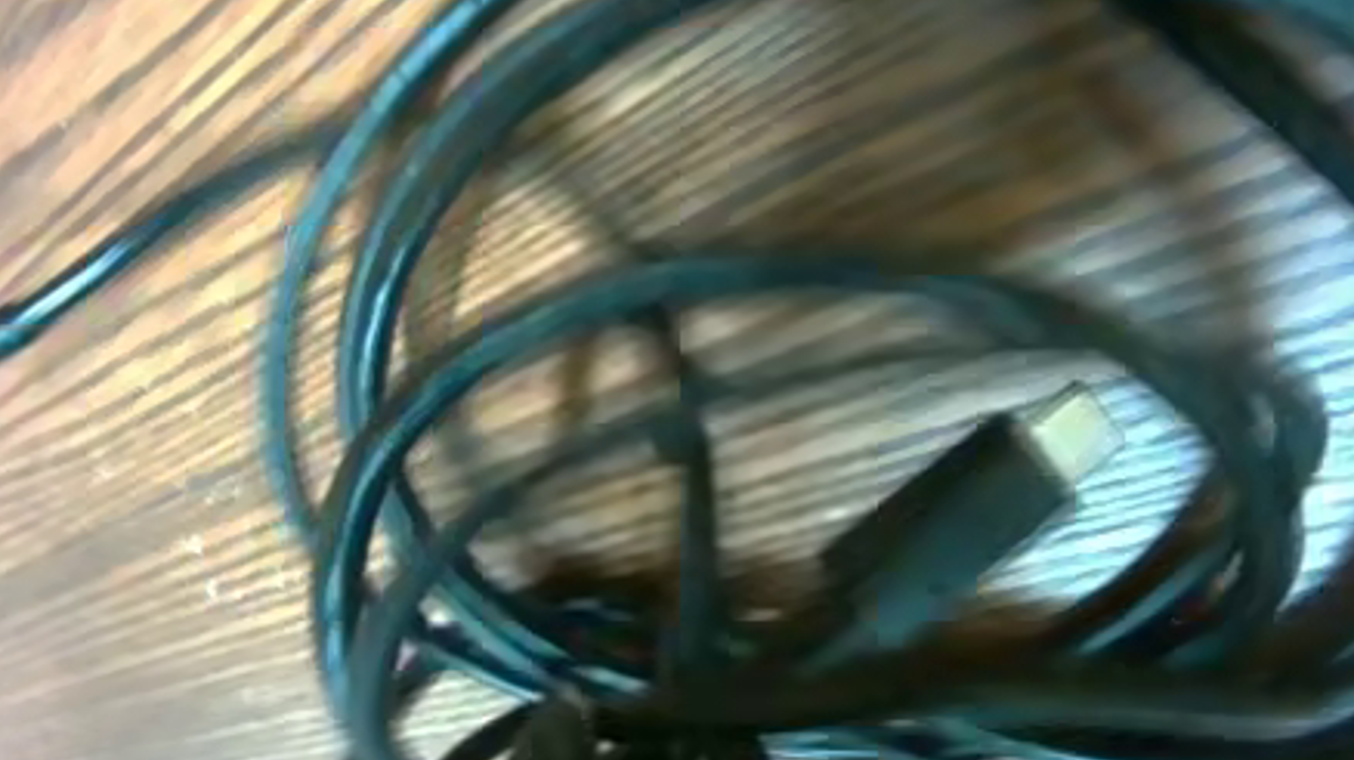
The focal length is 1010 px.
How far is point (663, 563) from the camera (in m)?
0.151
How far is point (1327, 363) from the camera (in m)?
0.105
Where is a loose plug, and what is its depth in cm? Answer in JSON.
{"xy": [1024, 461], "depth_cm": 11.9}
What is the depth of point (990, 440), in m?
0.121
